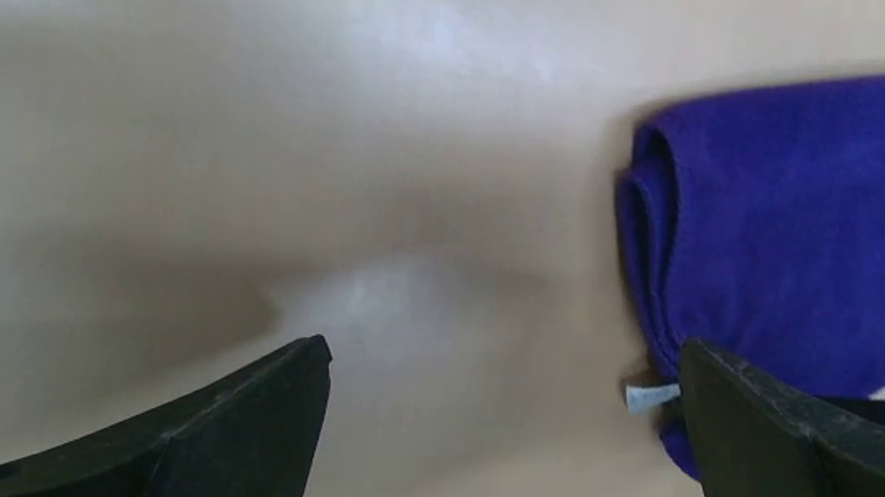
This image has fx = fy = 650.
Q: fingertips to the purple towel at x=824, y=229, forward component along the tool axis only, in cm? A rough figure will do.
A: 10 cm
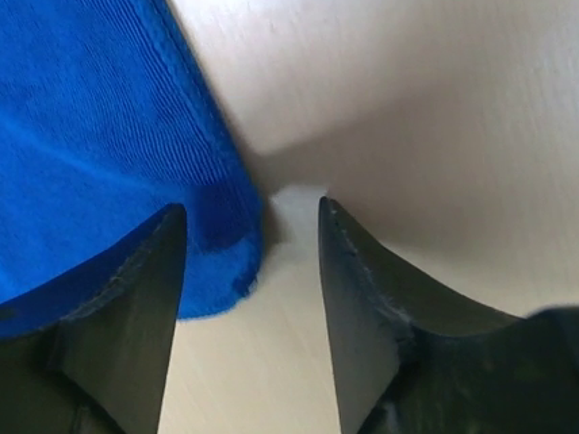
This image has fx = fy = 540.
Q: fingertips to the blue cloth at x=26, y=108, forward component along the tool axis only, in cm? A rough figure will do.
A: 4 cm
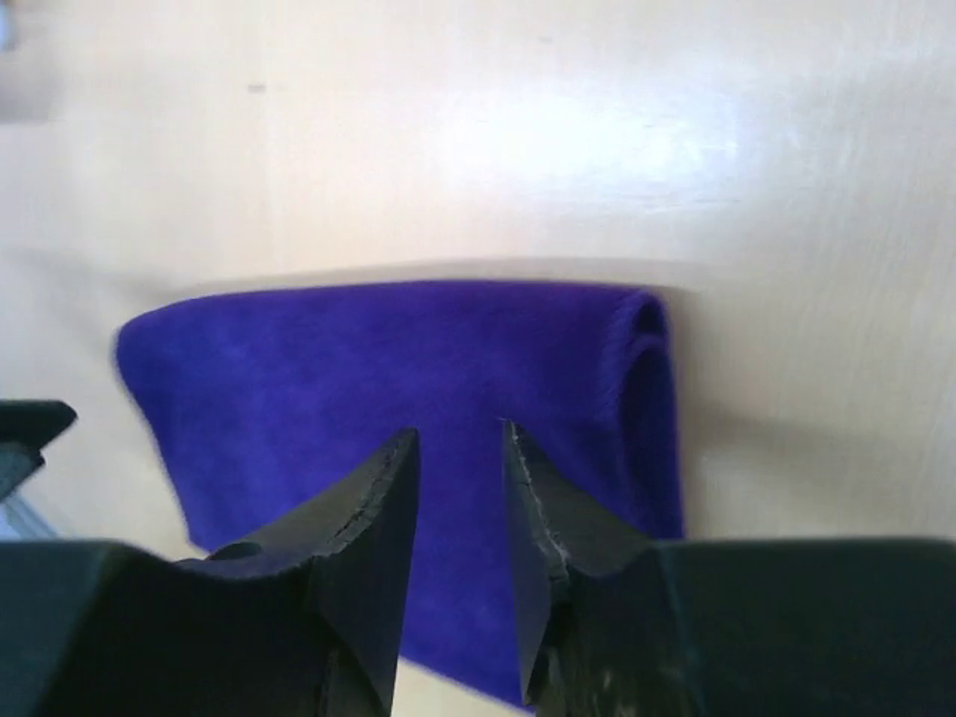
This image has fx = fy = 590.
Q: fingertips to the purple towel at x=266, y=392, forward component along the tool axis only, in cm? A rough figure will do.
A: 7 cm
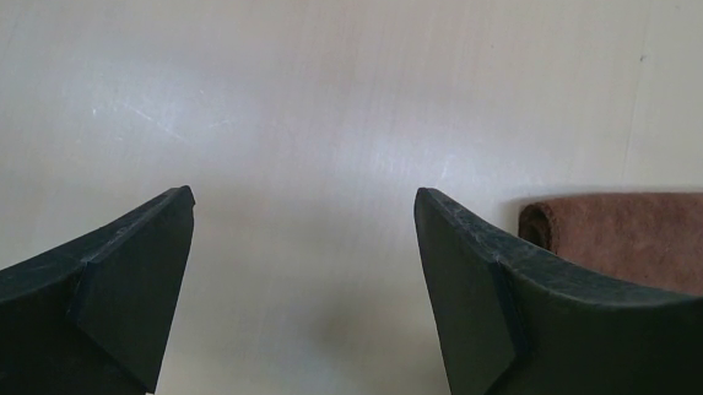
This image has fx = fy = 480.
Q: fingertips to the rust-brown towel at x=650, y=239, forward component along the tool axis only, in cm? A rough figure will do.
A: 7 cm
